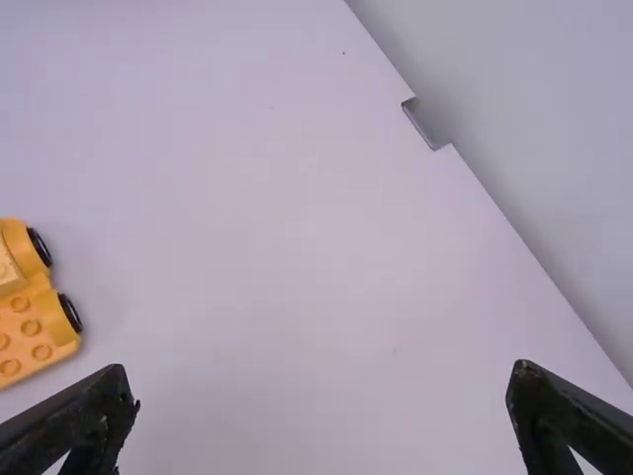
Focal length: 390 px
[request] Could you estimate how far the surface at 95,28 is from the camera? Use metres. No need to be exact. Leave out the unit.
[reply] 0.33
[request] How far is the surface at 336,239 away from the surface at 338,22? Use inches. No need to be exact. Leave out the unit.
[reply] 11
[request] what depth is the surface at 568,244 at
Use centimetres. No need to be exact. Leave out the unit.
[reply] 40
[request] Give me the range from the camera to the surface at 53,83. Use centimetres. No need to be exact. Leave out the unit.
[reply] 30
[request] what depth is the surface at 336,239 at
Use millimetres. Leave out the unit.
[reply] 336
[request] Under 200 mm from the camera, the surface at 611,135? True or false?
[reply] false
